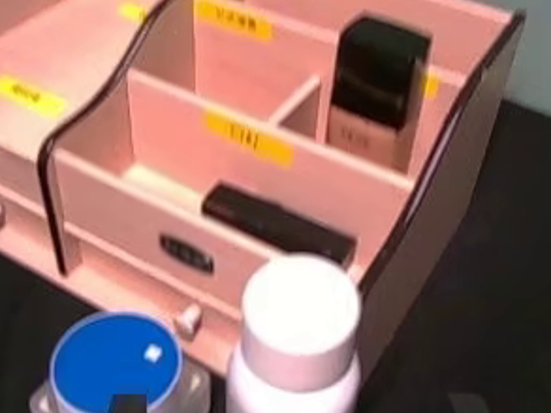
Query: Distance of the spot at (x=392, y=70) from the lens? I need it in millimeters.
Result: 328 millimeters
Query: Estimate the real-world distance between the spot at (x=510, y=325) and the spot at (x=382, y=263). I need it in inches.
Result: 5.3 inches
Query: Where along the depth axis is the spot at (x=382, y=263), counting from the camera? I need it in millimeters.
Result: 297 millimeters
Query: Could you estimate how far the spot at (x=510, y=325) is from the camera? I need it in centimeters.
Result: 39.7 centimeters
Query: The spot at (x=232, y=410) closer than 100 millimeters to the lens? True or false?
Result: False
